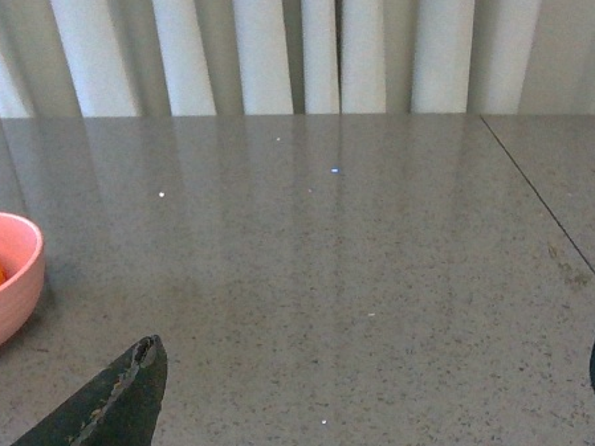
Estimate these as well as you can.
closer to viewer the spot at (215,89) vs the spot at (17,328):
the spot at (17,328)
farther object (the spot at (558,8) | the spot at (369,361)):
the spot at (558,8)
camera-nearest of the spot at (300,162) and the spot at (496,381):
the spot at (496,381)
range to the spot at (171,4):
0.641 metres
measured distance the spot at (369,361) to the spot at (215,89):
0.507 metres
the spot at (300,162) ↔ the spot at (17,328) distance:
0.331 metres
